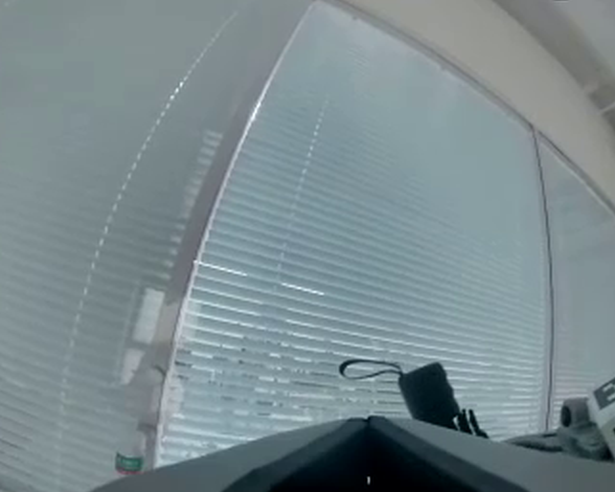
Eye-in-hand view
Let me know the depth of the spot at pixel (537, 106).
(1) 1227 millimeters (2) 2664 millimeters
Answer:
(1)
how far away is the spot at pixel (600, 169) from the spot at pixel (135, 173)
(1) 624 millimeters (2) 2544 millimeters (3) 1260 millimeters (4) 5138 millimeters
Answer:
(2)
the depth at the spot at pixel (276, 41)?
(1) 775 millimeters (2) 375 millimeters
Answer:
(1)
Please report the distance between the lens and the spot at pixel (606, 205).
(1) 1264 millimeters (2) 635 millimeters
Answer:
(1)
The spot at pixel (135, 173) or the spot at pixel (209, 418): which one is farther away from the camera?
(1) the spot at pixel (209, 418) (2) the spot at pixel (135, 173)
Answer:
(2)
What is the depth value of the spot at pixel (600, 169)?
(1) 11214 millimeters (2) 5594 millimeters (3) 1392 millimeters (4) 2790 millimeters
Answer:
(3)
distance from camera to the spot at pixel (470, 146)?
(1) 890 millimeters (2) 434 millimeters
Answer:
(1)
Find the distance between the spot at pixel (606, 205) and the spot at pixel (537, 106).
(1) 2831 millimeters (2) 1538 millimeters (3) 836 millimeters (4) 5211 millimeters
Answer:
(3)
